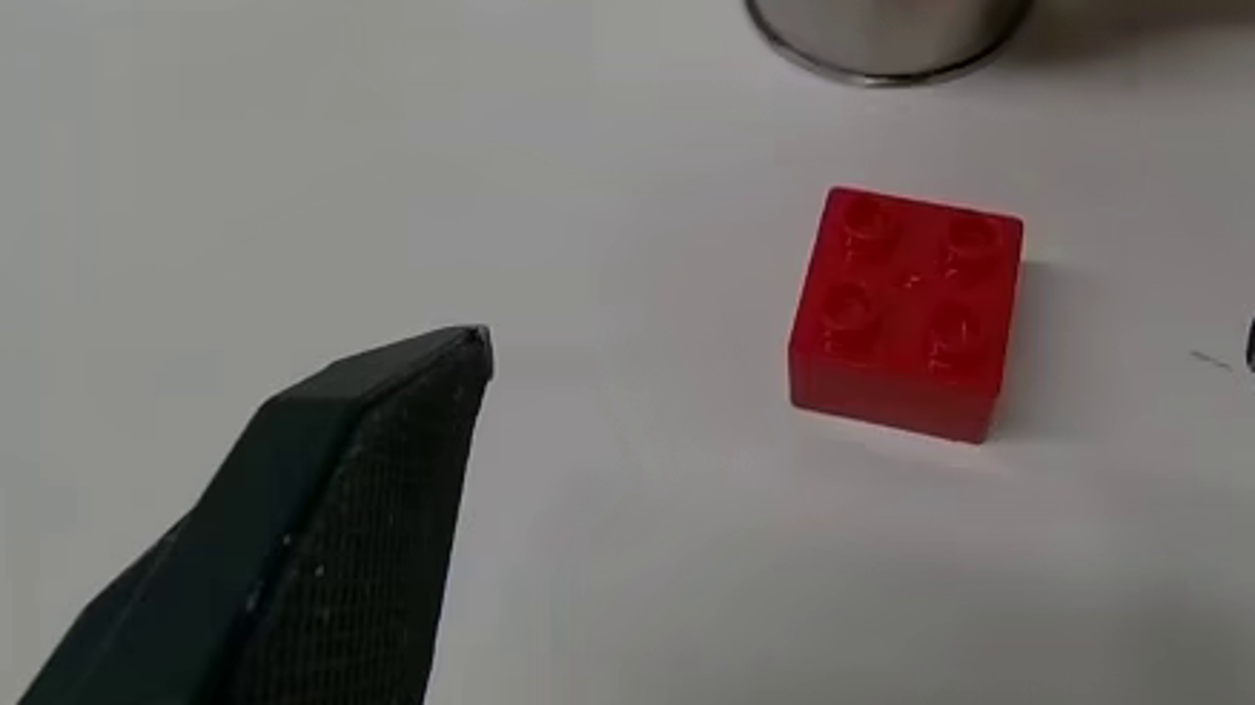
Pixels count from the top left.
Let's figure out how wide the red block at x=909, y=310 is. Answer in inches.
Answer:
1.3in
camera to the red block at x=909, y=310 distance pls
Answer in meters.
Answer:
0.174m
